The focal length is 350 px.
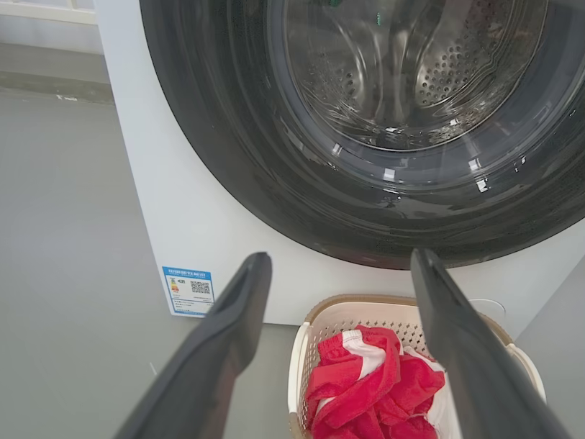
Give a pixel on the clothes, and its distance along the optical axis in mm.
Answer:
(368, 394), 407 mm

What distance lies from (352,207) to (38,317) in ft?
1.821

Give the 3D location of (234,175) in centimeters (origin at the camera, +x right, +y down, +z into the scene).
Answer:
(-6.6, -5.2, 42.7)

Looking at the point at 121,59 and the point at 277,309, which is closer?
the point at 121,59

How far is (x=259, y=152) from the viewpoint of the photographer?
405 millimetres

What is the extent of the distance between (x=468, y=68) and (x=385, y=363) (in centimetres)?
35.0

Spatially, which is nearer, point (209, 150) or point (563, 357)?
point (209, 150)

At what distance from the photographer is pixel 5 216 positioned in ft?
2.674

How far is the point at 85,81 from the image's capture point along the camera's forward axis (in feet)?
3.661

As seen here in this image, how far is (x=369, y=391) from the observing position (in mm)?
406

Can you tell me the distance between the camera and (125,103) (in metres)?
0.424

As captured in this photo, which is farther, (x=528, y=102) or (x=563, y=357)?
(x=563, y=357)

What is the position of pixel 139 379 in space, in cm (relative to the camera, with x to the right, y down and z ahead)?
(-21.8, 23.1, 56.5)

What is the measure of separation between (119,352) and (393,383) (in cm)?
42.7

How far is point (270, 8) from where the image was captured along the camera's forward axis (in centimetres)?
33.9

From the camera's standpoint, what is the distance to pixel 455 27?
0.340m

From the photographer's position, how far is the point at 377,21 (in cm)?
35.7

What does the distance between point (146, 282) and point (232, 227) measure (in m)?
0.273

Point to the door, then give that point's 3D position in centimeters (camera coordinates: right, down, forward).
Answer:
(438, 222), at (18.0, 0.5, 42.0)

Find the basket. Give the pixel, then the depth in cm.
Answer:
[339, 307], 53.0 cm
